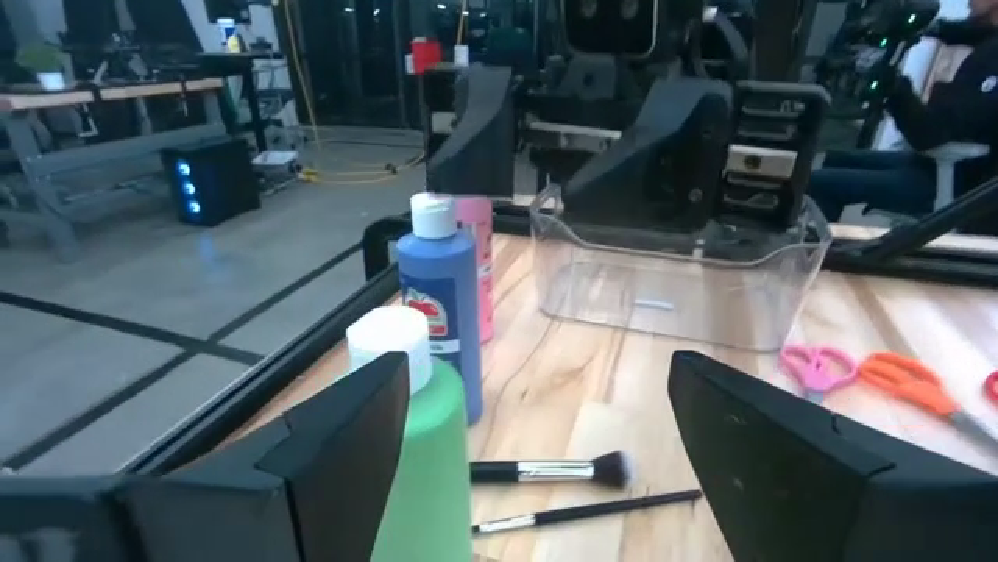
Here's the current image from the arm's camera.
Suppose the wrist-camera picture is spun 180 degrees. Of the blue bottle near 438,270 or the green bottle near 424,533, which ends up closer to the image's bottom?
the blue bottle
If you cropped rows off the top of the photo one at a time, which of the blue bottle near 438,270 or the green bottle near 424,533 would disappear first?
the blue bottle
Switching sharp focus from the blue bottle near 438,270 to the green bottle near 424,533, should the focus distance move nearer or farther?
nearer
